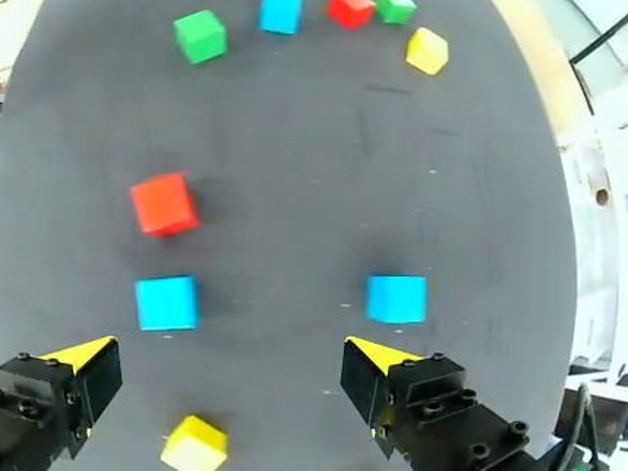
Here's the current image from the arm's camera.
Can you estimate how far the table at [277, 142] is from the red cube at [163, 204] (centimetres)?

9.4

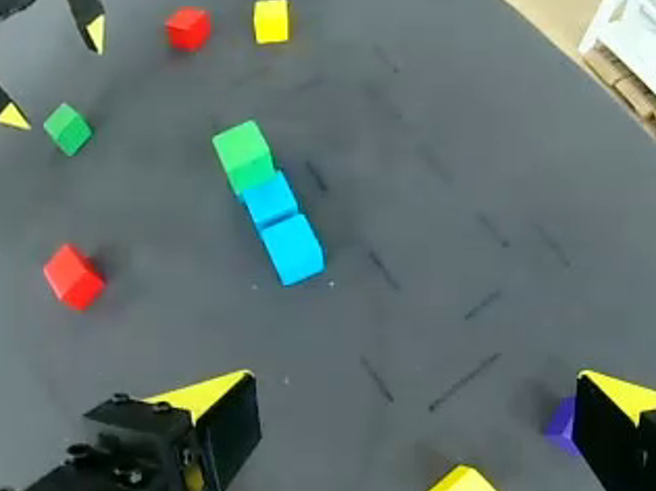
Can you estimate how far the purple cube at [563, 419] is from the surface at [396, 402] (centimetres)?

10.5

